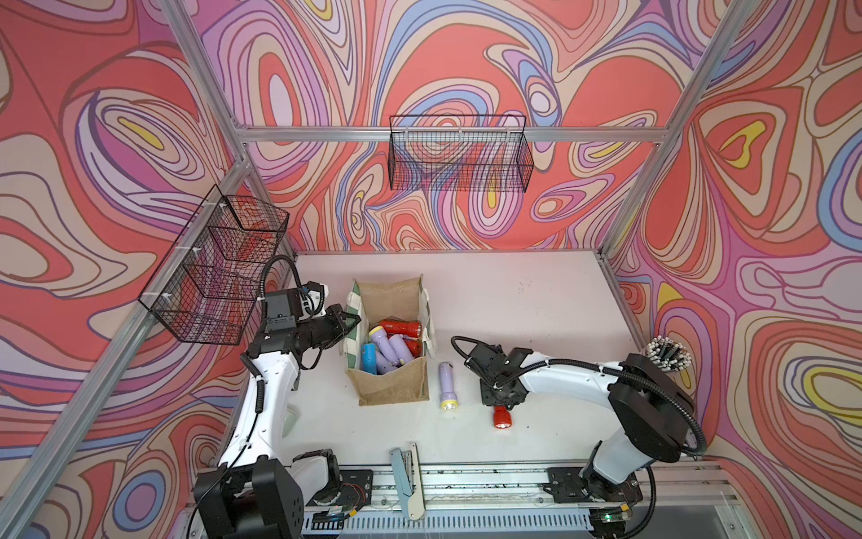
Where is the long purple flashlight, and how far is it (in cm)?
(395, 345), 88.6 cm
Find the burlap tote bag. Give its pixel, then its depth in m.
(388, 352), 0.897 m
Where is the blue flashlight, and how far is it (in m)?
(368, 355), 0.856 m
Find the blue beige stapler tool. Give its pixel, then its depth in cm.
(406, 463), 76.2 cm
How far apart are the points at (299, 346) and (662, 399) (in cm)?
58.0
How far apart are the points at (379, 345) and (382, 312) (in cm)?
9.3
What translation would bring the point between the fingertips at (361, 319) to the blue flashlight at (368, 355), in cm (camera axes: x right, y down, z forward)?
0.6, 10.1, 6.1
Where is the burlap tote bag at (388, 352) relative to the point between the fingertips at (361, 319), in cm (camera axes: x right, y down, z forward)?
5.1, 10.1, 10.2
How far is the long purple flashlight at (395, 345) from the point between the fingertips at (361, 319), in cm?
14.2
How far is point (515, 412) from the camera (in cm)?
86.2
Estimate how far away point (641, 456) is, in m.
0.516
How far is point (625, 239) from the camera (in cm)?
114.9
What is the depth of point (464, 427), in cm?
83.8
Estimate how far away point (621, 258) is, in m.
1.177
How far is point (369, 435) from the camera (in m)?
1.280
